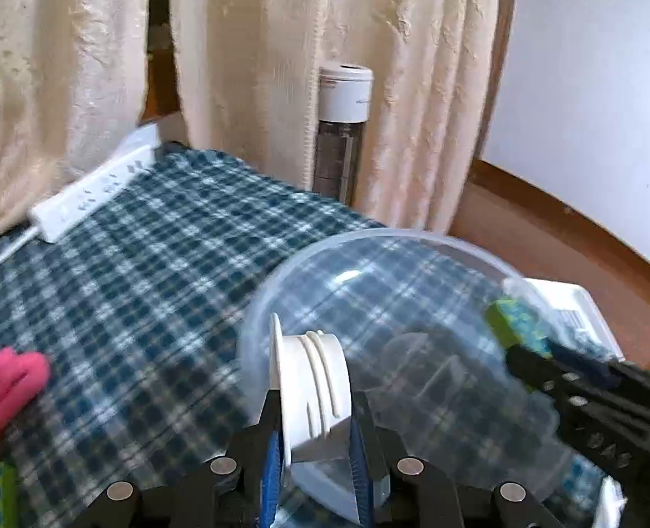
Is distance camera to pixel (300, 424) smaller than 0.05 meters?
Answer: no
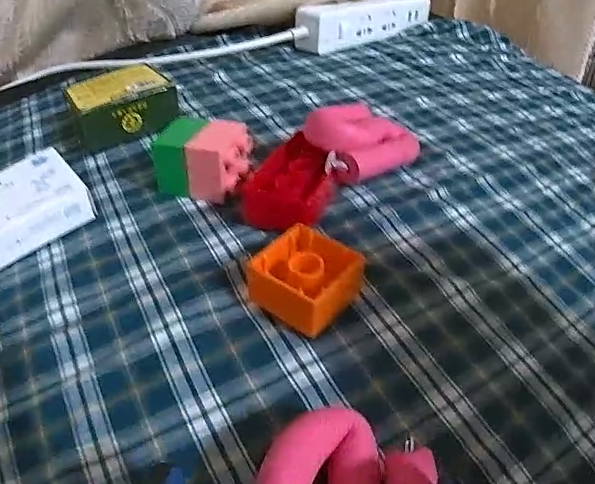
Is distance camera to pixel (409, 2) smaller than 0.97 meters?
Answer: yes
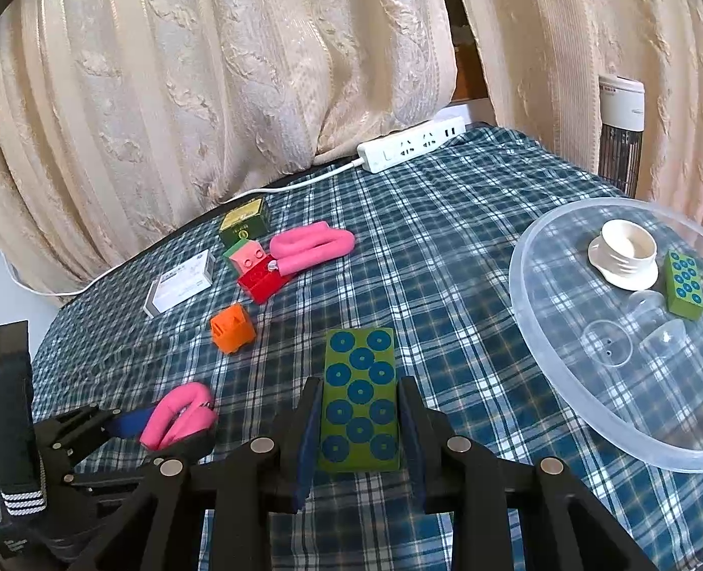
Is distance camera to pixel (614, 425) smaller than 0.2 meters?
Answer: yes
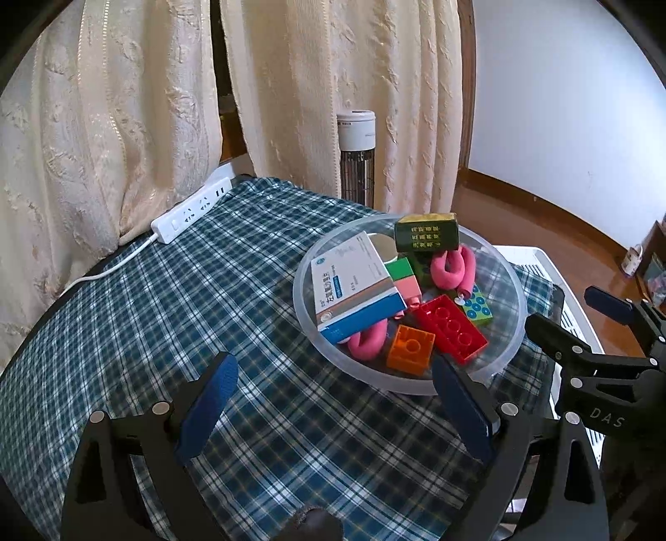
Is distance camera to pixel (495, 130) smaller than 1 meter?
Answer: no
